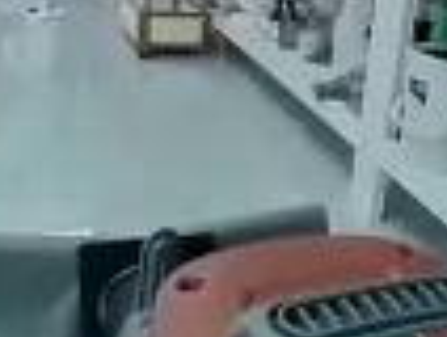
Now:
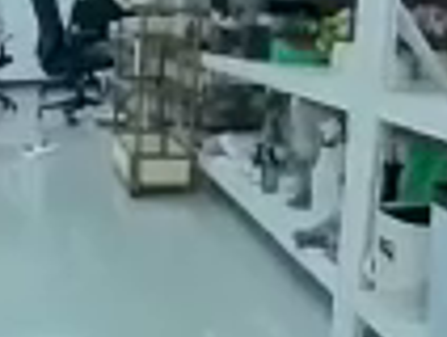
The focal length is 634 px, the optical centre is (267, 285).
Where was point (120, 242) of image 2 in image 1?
[127, 103]
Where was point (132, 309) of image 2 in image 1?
[137, 164]
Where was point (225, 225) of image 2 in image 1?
[239, 84]
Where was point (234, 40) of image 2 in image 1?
out of view
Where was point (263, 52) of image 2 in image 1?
out of view
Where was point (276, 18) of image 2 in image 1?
out of view
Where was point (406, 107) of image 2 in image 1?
out of view
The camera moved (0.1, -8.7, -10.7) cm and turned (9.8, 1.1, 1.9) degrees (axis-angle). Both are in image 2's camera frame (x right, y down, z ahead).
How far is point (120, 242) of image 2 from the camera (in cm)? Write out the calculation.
Match in image 1: (127, 103)
Lens distortion: too large to triangulate
Depth by eye ≈ 217.9 cm
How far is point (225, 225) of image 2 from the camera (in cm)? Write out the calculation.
Match in image 1: (239, 84)
Lens distortion: too large to triangulate
Depth by eye ≈ 236.8 cm
